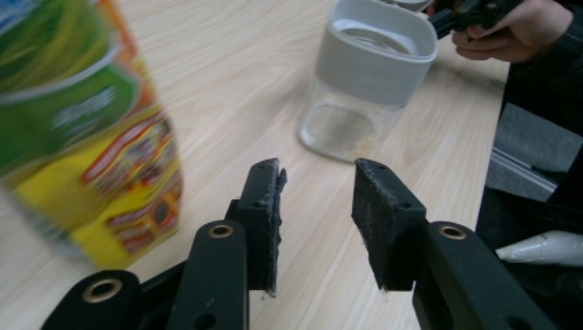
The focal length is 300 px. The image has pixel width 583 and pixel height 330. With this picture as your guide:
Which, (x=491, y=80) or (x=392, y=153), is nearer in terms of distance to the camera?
(x=392, y=153)

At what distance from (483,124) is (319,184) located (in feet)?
0.733

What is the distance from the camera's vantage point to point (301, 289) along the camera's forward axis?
0.183 m

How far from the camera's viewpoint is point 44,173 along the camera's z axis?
10.3 cm

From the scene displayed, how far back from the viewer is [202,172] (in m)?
0.223

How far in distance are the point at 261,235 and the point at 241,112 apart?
0.210 metres

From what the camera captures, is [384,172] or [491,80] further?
[491,80]

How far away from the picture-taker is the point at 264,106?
0.927ft

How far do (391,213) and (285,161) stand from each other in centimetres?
17.3

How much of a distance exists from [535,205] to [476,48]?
187 millimetres

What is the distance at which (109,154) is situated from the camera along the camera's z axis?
0.117 meters

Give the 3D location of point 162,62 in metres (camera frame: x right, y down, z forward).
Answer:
(-0.129, -0.103, 0.298)

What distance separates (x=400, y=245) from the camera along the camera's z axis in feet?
0.247

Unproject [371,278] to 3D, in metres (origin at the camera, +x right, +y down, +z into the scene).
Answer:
(0.053, 0.075, 0.196)

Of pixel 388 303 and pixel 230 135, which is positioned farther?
pixel 230 135

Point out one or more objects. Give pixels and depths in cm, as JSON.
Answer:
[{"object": "jar", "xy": [369, 76], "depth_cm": 18.5}, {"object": "bag", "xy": [83, 129], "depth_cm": 10.4}]

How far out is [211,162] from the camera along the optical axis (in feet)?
0.756

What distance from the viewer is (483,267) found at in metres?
0.058
